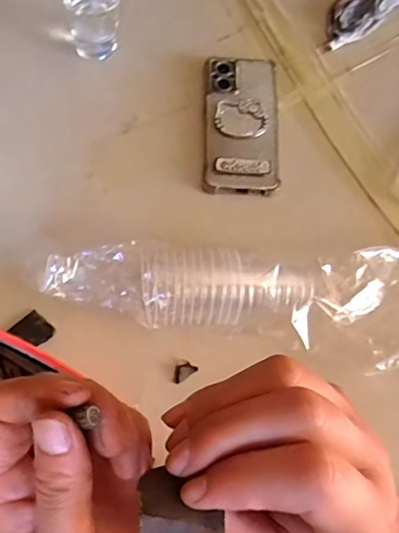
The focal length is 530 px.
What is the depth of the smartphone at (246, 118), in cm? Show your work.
Edge pixels: (243, 58), (241, 193)
Physical span parallel to the image plane ≈ 13.8 cm
Span in the image = sqrt((243 - 241)^2 + (193 - 58)^2) = 135 px
Distance = focal length * physical span / span in the image = 530 * 13.8 / 135 = 54.2 cm
